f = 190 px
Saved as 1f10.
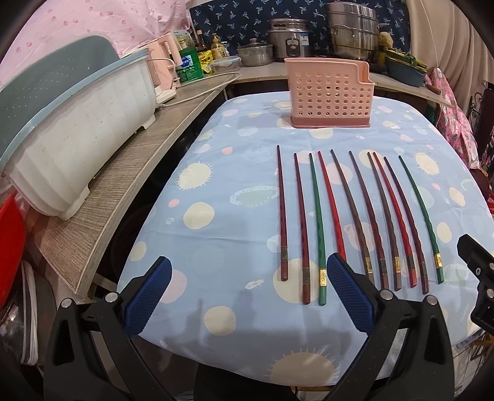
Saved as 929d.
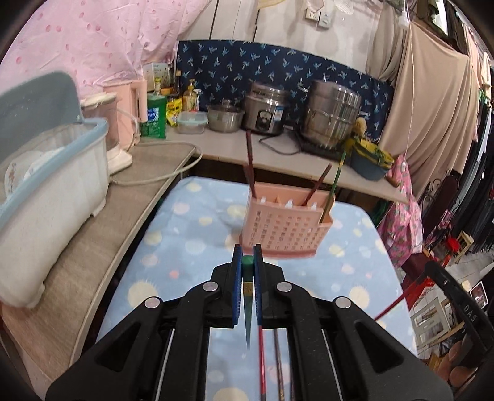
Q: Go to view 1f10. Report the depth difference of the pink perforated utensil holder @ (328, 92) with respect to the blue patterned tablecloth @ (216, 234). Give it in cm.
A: 6.0 cm
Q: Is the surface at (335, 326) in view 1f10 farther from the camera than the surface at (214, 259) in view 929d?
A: no
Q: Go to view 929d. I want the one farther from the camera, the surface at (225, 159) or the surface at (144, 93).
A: the surface at (225, 159)
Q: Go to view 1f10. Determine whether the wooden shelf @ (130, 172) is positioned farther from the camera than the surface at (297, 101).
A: no
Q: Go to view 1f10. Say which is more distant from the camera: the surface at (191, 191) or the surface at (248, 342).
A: the surface at (191, 191)
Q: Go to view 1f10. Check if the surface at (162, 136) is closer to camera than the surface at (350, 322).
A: no
